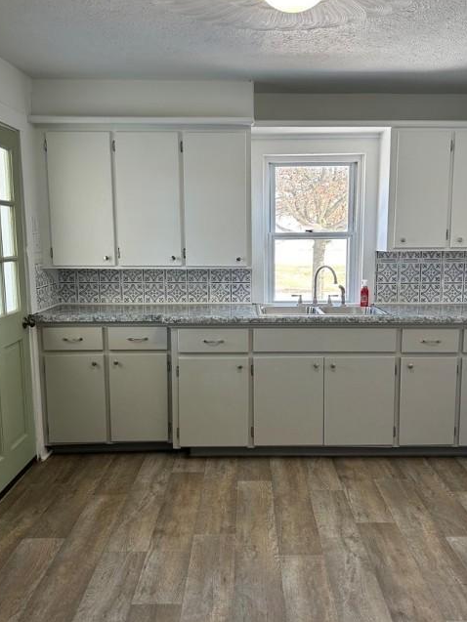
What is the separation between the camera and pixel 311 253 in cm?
404

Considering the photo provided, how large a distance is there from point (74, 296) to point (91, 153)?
1.03 metres

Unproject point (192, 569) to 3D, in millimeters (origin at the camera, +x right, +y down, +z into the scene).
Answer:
(-174, 1114, 2363)

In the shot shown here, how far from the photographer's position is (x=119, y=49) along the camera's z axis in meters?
2.92

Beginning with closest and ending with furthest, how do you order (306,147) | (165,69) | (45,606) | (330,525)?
(45,606) < (330,525) < (165,69) < (306,147)

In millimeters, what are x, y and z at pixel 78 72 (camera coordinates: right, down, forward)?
(-937, -1444, 3391)

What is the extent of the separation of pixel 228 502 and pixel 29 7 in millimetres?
2519

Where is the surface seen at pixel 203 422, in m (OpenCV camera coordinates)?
(-0.19, 0.71, 3.51)

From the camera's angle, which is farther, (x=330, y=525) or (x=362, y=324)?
(x=362, y=324)

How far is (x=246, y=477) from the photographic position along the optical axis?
3250 millimetres

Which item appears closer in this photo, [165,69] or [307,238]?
[165,69]

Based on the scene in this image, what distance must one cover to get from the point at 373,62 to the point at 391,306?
1.65m

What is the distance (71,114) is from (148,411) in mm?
1962

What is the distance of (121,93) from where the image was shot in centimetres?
357

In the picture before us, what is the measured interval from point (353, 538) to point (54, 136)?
2957 mm

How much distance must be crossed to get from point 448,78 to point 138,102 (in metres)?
1.98

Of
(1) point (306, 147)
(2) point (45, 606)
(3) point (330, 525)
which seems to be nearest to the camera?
(2) point (45, 606)

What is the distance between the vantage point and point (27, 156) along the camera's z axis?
11.4 feet

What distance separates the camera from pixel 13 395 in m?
3.22

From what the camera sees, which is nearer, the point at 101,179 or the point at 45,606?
the point at 45,606

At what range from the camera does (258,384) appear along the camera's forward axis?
3.48m

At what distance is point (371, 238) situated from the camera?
3.97 metres

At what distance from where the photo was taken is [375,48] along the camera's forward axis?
2891 millimetres
